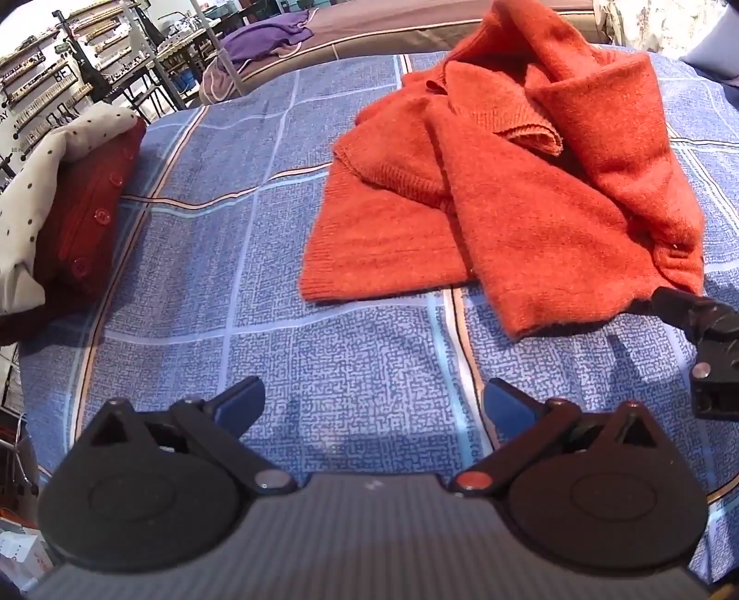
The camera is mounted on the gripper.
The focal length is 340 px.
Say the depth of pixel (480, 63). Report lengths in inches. 9.9in.
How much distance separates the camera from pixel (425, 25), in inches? 24.1in.
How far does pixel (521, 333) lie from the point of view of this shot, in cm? 18.7cm.
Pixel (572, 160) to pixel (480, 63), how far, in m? 0.128m.
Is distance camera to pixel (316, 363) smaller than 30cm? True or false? True.
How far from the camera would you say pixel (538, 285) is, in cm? 18.1cm.
